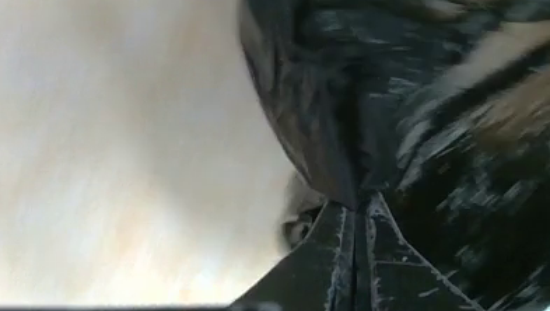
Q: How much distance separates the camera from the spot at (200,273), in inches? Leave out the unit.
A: 15.5
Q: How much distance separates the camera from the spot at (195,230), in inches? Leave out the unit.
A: 15.3
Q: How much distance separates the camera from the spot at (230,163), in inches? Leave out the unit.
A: 15.3
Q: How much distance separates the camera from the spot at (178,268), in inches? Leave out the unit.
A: 15.2
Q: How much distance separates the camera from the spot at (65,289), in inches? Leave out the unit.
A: 14.5
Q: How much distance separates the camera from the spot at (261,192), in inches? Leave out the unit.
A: 15.7
